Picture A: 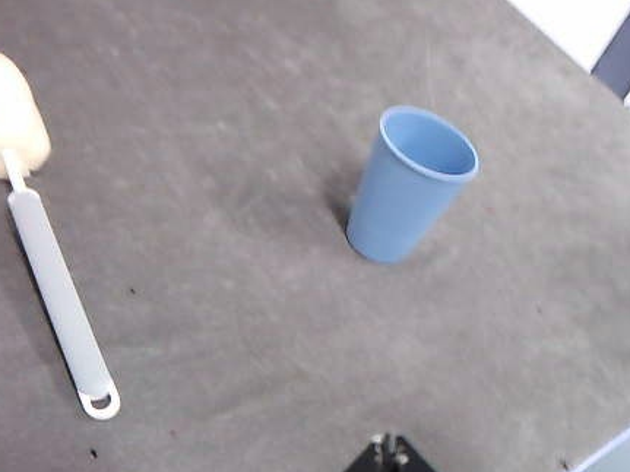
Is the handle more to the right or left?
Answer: Left.
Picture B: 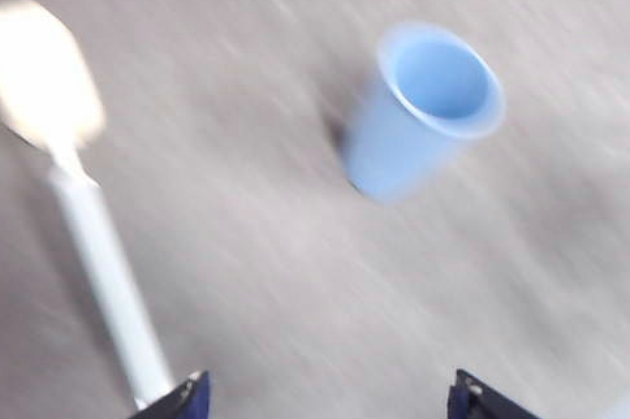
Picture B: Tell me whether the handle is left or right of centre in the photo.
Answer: Left.
